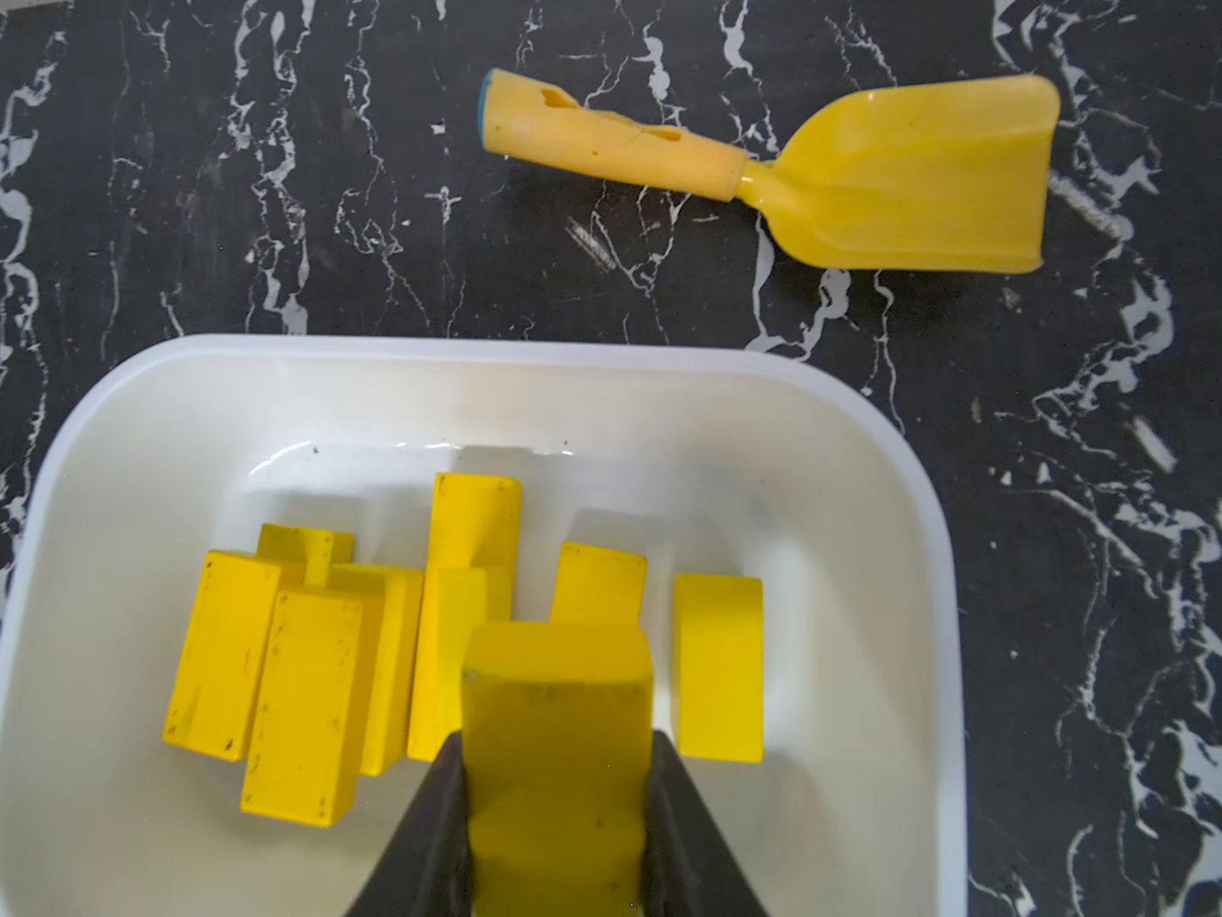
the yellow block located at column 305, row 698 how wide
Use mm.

Looks like 32 mm.

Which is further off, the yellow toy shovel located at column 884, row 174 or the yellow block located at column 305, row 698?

The yellow toy shovel sits farther back.

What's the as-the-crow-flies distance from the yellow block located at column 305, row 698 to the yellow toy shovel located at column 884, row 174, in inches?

Close to 10.2 in.

